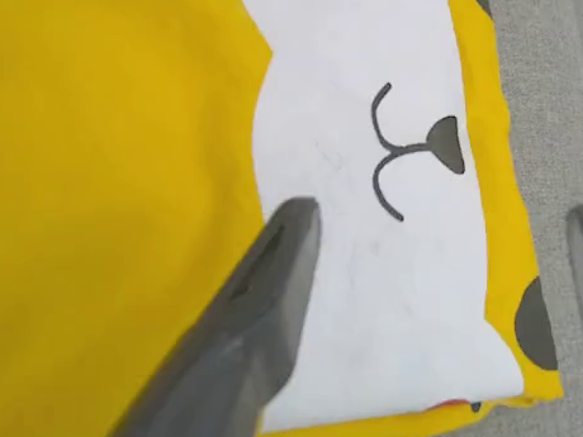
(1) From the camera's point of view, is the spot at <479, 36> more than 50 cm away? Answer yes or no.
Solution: No.
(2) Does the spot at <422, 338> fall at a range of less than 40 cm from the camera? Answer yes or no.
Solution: Yes.
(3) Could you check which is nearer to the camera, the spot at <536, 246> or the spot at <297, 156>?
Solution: spot at <297, 156>
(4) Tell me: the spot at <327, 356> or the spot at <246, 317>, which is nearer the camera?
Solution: spot at <246, 317>
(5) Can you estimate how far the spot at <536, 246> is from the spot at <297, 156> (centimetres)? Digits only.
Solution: 9.7
